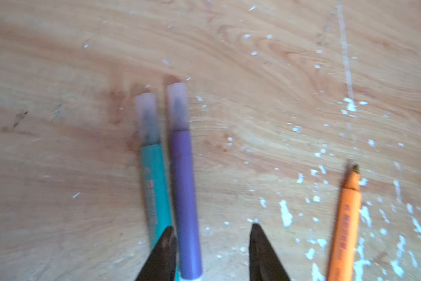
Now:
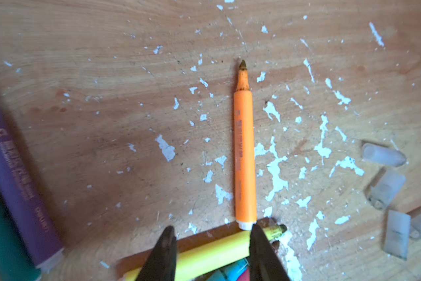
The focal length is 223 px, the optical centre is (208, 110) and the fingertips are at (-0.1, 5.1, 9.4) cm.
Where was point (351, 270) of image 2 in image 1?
out of view
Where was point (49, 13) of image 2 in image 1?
[233, 70]
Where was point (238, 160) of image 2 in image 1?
[340, 250]
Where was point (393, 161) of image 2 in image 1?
out of view
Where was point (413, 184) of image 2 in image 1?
out of view
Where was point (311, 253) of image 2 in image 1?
out of view
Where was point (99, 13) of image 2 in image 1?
[265, 84]
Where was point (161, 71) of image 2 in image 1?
[295, 147]
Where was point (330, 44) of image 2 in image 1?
[415, 174]
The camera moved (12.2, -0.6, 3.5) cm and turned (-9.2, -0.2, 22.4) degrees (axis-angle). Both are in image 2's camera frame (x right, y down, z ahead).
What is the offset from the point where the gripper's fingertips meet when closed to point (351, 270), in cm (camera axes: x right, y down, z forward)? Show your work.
Match in image 1: out of view, so can't triangulate
Estimated depth: about 19.1 cm
Right of the camera: about 12.3 cm
Down from the camera: about 12.9 cm
From the fingertips = (right, down, depth) - fingertips = (12.3, 12.9, 19.1) - (-0.1, 5.1, 9.4) = (12.4, 7.8, 9.7) cm
Would the fingertips close on that exact spot? no
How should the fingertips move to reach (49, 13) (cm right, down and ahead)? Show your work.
Match in image 1: (233, 70)
Lens distortion: small
Without the rotation = (233, 70) rotated by (9.2, 0.2, -22.4) degrees = (210, 25)
Shift in x = 210 - 49 = 161 px
Pixels from centre = 210 - 208 = 2 px
Depth = (focal length * move right - pixels from centre * move ahead) / shift = (223 * 12.2 - 2 * 3.5) / 161 = (2720.6 - 7) / 161 = 2713.6 / 161 = 16.9 cm
Right of the camera: about -12.2 cm
Down from the camera: about -6.9 cm
From the fingertips = (right, down, depth) - fingertips = (-12.2, -6.9, 16.9) - (-0.1, 5.1, 9.4) = (-12.1, -12.0, 7.5) cm
Would the fingertips close on that exact spot? no
